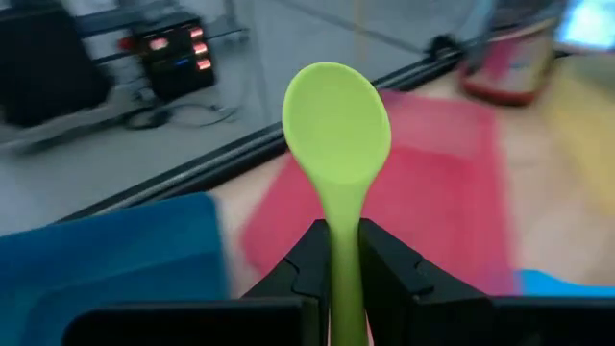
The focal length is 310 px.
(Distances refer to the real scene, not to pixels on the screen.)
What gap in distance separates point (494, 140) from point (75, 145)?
2.251 m

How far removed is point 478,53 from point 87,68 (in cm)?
213.1

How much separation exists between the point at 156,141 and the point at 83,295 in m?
1.807

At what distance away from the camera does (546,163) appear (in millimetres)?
364

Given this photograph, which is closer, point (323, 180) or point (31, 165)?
point (323, 180)

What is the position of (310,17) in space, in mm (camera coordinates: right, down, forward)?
(8, -1795, 3499)

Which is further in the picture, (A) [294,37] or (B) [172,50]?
(A) [294,37]

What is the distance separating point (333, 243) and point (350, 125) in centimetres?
4.3

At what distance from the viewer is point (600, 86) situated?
432 millimetres

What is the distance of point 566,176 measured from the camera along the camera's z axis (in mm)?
348

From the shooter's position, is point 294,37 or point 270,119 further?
point 294,37

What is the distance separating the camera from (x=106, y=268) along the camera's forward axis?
0.879 feet

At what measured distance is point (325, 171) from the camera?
10.6 centimetres

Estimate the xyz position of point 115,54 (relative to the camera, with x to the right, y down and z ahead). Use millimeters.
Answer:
(-1382, -870, 2191)

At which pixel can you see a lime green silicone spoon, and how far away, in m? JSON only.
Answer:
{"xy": [335, 135], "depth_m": 0.112}

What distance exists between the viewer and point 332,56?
2.742 metres

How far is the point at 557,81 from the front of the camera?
42.1 centimetres

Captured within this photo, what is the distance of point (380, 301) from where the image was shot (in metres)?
0.077
